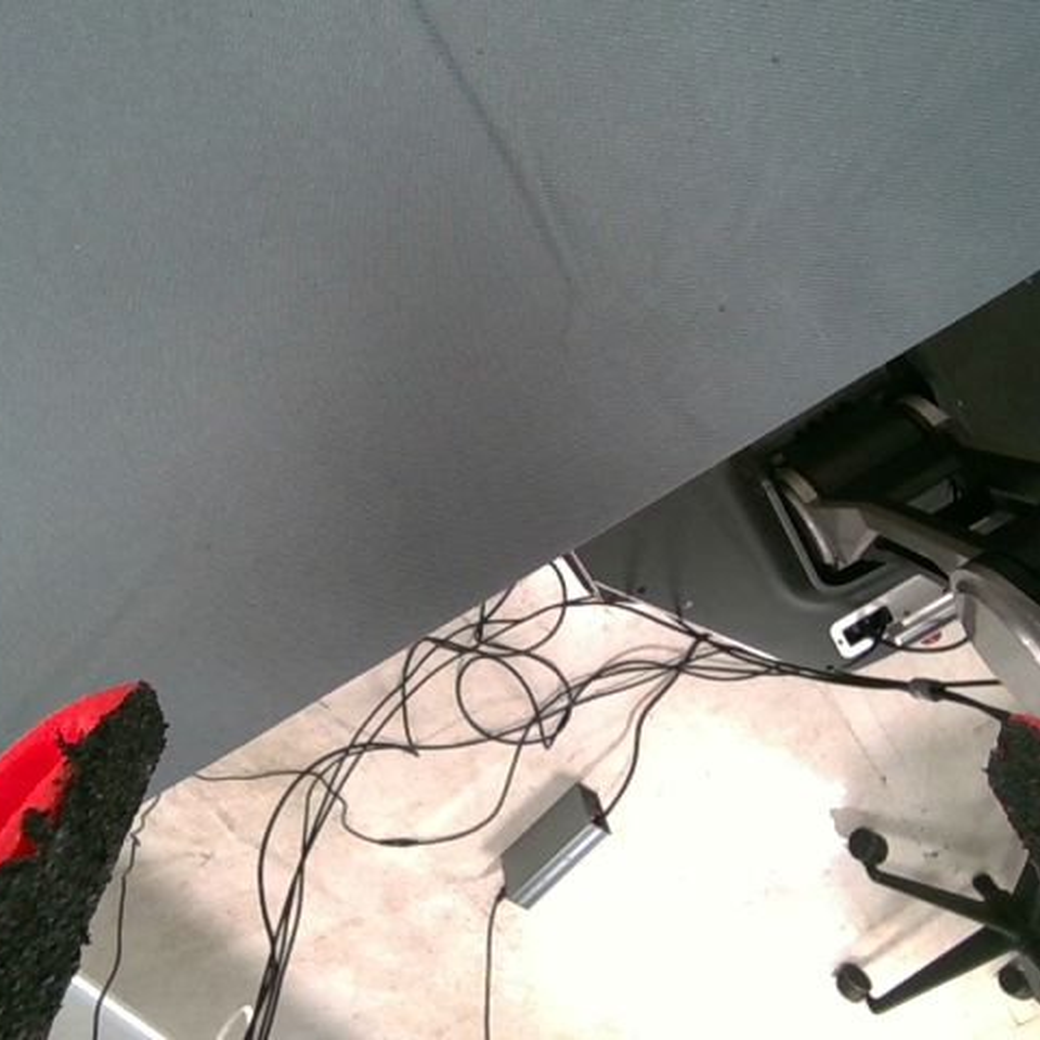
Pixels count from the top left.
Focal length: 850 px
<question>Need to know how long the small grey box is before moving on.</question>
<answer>0.25 m</answer>
